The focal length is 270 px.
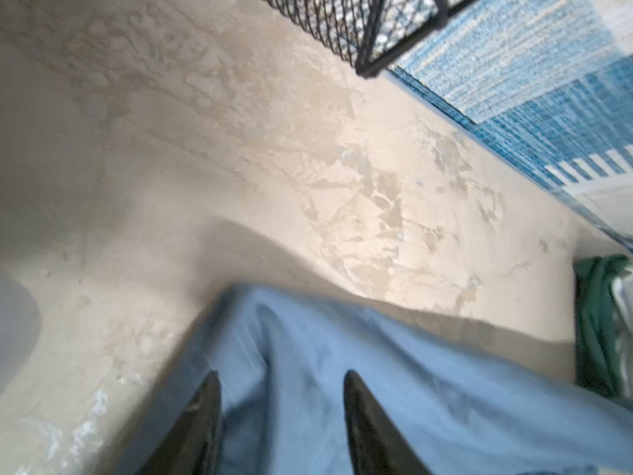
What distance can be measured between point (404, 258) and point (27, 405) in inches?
10.05

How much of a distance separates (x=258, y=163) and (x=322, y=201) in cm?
5.5

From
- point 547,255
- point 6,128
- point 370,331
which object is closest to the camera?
point 6,128

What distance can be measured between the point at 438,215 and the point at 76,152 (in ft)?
0.930

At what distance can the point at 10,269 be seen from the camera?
10.5 cm

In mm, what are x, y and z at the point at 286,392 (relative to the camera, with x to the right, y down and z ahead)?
(-19, 85, 157)

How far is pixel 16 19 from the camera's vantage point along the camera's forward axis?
0.109 metres

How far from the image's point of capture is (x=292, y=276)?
18.4 centimetres

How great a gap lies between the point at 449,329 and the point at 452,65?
0.236 metres

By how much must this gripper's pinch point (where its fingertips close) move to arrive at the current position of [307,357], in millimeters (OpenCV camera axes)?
(6, 20, 71)

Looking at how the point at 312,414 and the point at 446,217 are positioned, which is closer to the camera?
the point at 312,414

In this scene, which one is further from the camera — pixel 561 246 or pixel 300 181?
pixel 561 246

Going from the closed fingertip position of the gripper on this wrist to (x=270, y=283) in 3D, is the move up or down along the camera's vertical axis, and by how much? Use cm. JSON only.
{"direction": "up", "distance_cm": 2.0}

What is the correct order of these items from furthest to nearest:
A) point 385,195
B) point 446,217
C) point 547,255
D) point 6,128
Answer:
1. point 547,255
2. point 446,217
3. point 385,195
4. point 6,128

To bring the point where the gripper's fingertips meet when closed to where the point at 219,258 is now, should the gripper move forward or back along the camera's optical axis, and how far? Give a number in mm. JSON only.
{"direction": "forward", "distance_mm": 63}

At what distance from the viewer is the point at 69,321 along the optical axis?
4.58 inches

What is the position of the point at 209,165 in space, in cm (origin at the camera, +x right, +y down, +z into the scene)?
(-6.7, -4.2, 15.7)

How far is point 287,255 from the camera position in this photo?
0.600 ft

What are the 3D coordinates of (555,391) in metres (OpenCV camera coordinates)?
(0.213, 0.130, 0.274)

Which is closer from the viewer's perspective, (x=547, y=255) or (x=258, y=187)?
(x=258, y=187)

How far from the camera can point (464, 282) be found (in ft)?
0.949

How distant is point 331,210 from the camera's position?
0.205 m

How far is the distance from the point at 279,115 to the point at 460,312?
0.244m

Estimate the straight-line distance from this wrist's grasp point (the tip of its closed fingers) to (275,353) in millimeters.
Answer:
63

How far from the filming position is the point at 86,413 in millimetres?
119

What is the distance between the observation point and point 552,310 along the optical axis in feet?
1.256

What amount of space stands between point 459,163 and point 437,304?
0.139 m
